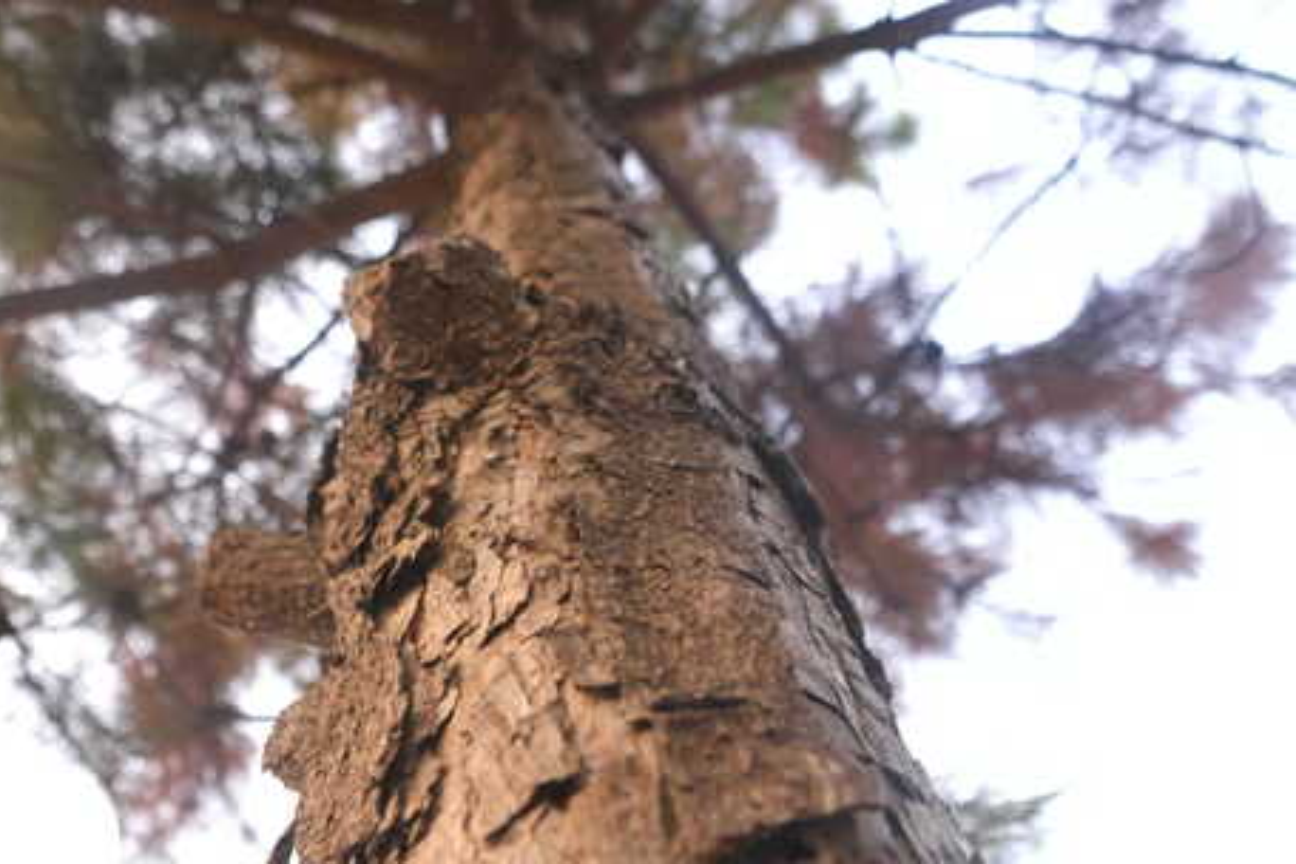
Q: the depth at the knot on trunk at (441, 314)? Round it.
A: 43 centimeters
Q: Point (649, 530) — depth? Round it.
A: 39 centimeters
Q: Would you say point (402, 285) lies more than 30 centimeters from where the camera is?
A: Yes
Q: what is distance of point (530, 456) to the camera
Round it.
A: 41 centimeters
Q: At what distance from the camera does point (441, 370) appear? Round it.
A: 44 centimeters
